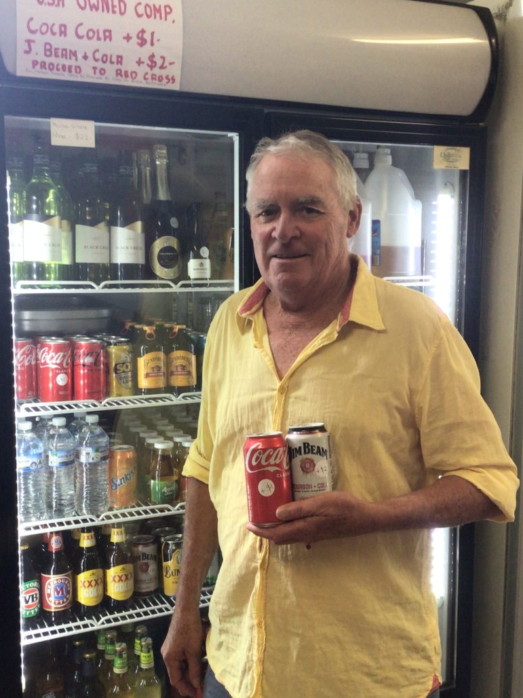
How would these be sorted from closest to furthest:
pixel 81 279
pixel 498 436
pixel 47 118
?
pixel 498 436, pixel 47 118, pixel 81 279

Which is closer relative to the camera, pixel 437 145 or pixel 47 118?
pixel 47 118

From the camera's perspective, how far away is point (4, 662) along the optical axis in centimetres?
164

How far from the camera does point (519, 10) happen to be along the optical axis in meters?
2.01

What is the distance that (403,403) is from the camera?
130cm

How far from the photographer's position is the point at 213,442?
5.03 feet

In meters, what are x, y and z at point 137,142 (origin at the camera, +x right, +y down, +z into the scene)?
(-0.38, -0.62, 2.06)

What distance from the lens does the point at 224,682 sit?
54.4 inches

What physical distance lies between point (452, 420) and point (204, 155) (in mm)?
1277

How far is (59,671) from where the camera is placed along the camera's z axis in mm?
2050

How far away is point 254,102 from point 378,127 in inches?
15.1

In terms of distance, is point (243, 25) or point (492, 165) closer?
point (243, 25)

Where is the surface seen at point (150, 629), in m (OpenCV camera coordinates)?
(-0.37, 0.92, 2.27)

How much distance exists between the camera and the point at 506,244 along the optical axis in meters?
2.10

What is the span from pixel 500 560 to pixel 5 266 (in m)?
1.69

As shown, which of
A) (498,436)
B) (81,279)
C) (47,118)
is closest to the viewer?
(498,436)

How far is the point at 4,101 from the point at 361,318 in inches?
37.4

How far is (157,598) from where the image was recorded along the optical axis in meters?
2.11

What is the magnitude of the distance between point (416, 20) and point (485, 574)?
5.62 feet

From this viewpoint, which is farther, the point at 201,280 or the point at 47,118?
the point at 201,280

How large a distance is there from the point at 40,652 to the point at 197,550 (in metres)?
0.86

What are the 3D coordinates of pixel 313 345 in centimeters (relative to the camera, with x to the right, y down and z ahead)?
(10, -1, 134)

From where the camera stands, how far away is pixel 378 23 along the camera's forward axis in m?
1.88
